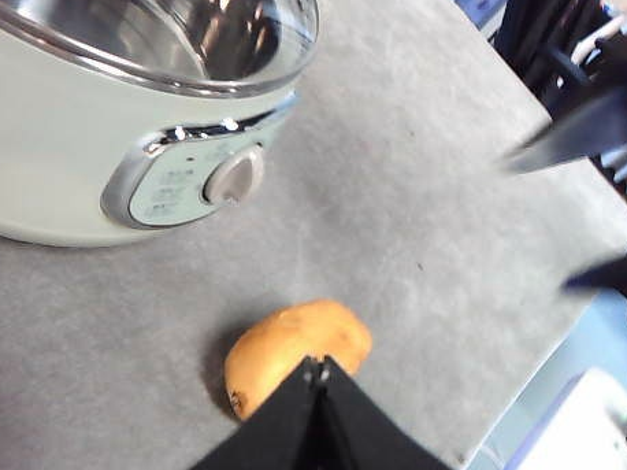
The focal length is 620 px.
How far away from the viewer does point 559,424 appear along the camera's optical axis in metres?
0.514

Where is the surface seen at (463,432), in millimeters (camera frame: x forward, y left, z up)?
(435, -106, -139)

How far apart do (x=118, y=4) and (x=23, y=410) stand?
0.261 meters

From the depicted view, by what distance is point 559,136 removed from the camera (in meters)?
0.305

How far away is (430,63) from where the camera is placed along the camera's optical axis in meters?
0.777

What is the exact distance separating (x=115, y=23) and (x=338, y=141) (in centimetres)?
22.4

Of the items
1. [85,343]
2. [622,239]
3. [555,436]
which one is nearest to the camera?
[85,343]

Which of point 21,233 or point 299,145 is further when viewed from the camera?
point 299,145

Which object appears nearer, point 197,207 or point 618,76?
point 618,76

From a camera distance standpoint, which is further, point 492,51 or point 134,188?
point 492,51

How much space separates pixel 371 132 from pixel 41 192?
37.7 centimetres

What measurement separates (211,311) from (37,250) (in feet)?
0.334

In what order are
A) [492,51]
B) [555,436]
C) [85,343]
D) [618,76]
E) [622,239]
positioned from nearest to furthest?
[618,76] < [85,343] < [555,436] < [622,239] < [492,51]

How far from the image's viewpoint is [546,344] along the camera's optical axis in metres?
0.560

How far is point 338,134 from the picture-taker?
0.568 meters

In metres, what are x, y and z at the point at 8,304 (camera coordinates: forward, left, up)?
(0.307, 0.150, -0.034)

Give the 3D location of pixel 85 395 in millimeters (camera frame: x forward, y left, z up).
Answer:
(302, 111, -78)

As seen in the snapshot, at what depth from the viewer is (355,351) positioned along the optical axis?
1.224 feet

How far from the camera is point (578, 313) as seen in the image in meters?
0.628

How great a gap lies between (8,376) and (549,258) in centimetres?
54.1

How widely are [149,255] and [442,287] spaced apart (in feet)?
0.846

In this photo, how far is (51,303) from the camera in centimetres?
32.0

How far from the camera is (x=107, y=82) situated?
0.241m
